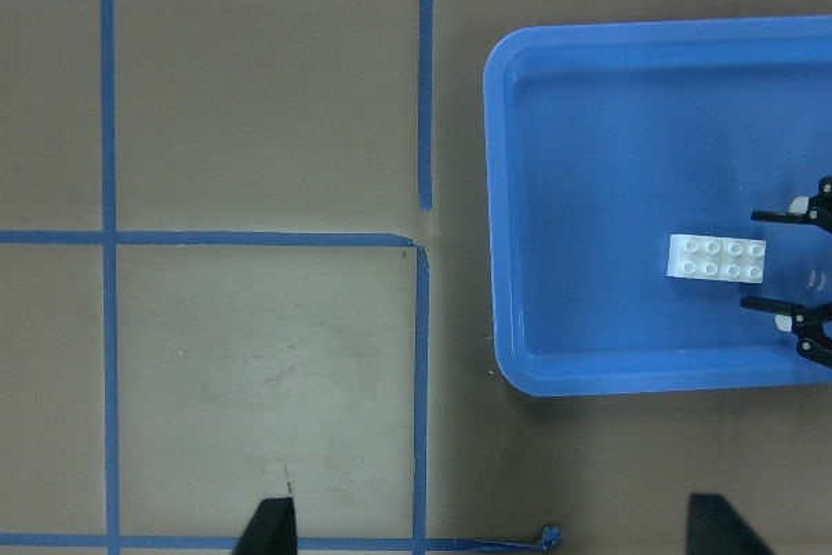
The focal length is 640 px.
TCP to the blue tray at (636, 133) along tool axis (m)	0.348
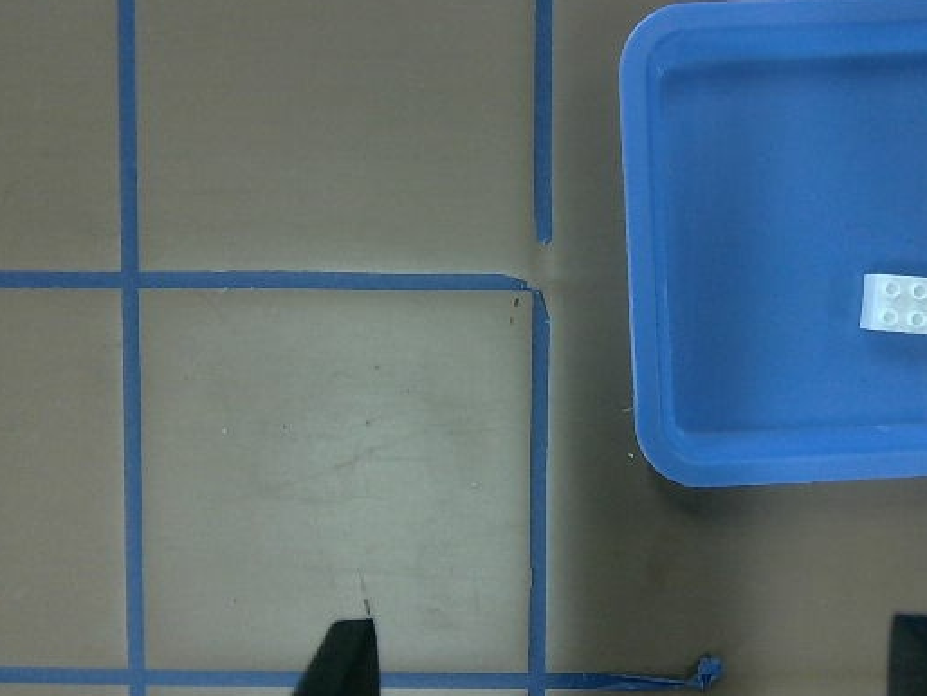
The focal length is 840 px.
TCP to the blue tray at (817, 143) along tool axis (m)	0.347
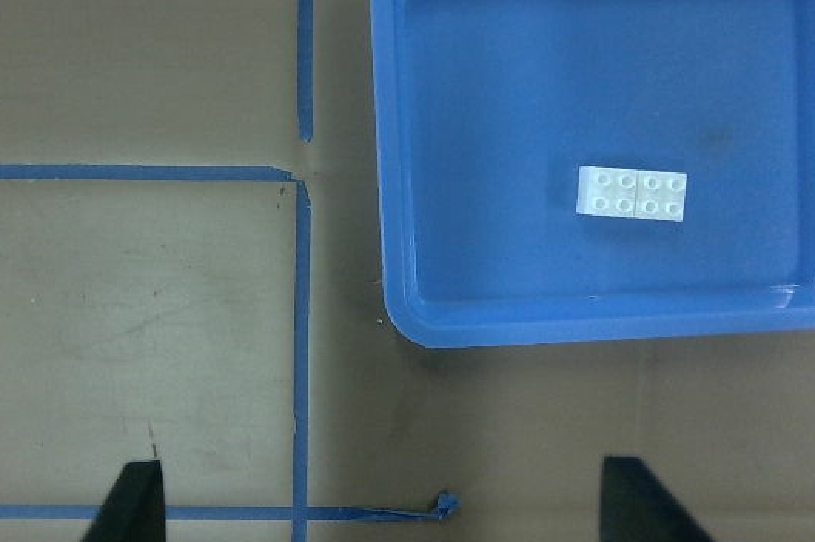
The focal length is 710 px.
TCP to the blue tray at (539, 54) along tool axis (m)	0.348
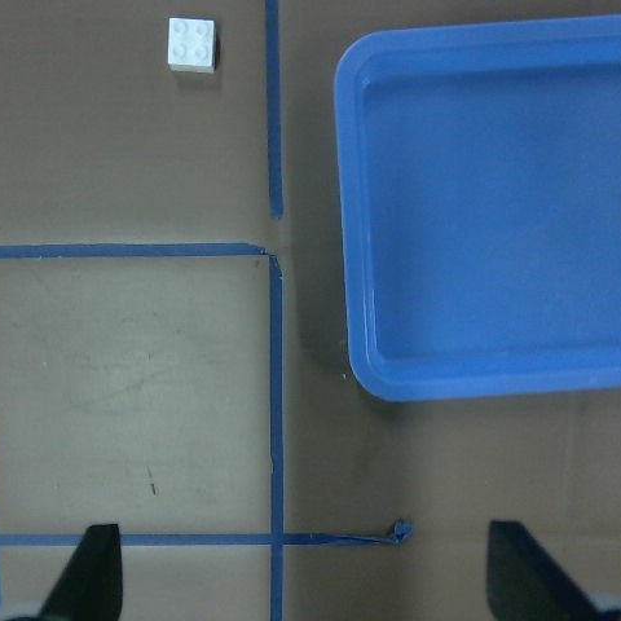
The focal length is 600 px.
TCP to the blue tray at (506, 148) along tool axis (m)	0.317
